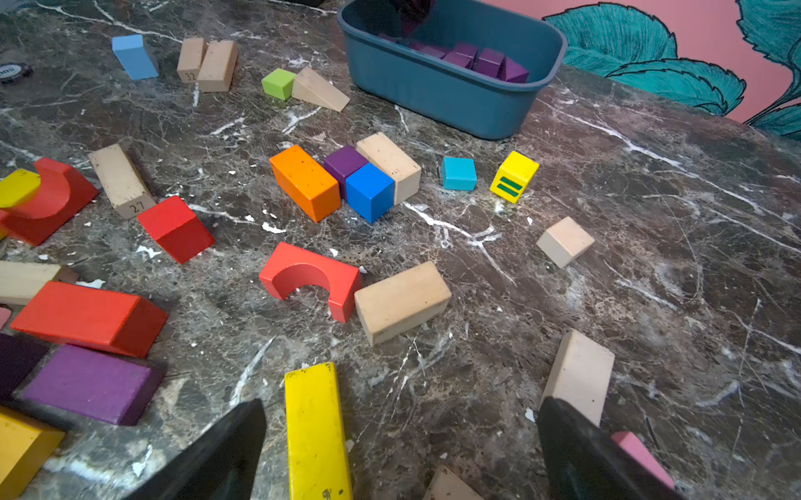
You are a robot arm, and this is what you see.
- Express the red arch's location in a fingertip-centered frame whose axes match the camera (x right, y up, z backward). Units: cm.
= (-6.3, 3.7, -10.9)
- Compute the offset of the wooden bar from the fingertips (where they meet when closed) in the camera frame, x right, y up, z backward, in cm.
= (0.3, 2.4, -8.8)
